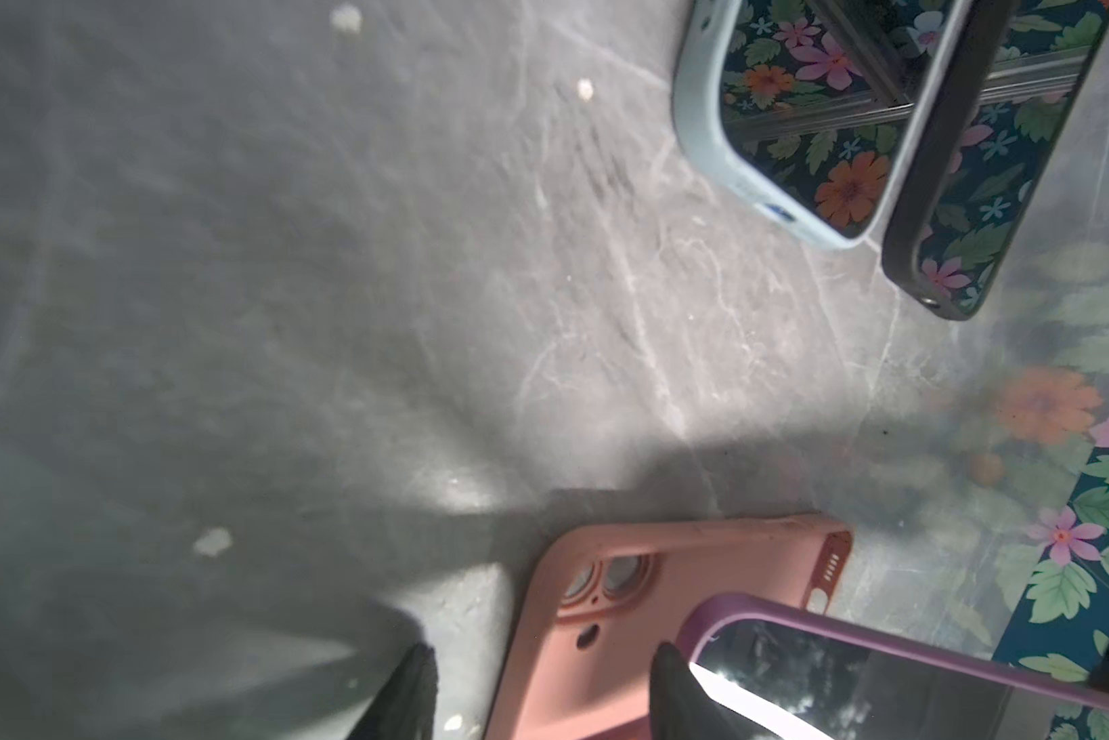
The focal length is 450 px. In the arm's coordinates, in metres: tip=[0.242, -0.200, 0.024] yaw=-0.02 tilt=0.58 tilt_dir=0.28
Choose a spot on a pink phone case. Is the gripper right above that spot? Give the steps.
Pink phone case: at (569, 713)
Where the gripper would land: (510, 631)
Offset right in the image: about 0.018 m
Offset up in the image: about -0.034 m
Image right, in the arm's axes = (cos(yaw), sin(yaw)) = (cos(-0.02), sin(-0.02)) = (1.000, -0.020)
Image up, in the arm's axes = (-sin(yaw), cos(yaw)) = (0.020, 1.000)
Move = offset right * image right + offset up * image up = 0.018 * (1.000, -0.020) + (-0.034) * (0.020, 1.000) = (0.017, -0.034) m
Goal = tip + move = (0.242, -0.200) + (0.017, -0.034) = (0.259, -0.234) m
Length of the move = sqrt(0.017^2 + (-0.034)^2) = 0.038 m
Lined up (within 0.02 m)? 0.038 >= 0.02, so no
